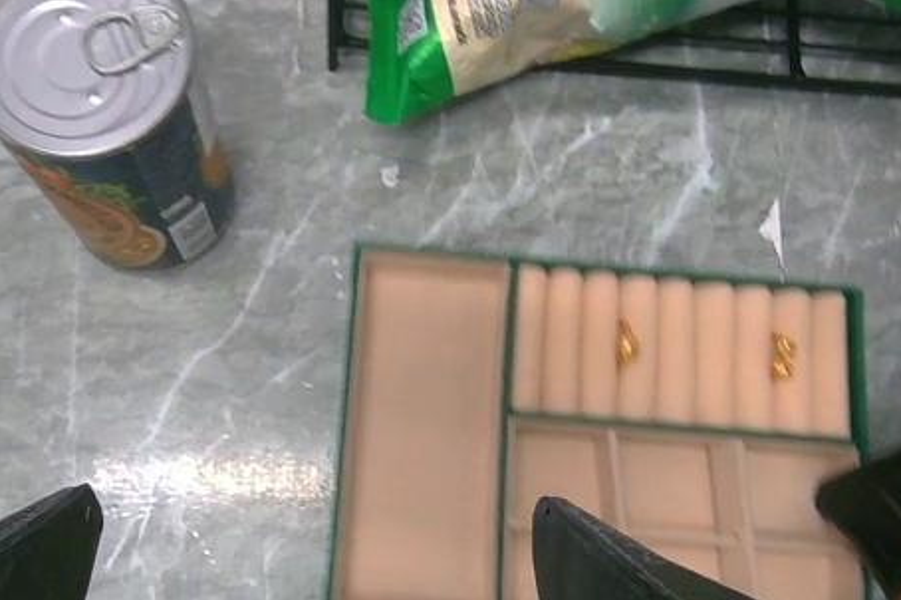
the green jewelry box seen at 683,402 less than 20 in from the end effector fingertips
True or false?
true
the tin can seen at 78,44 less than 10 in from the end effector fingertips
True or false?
true
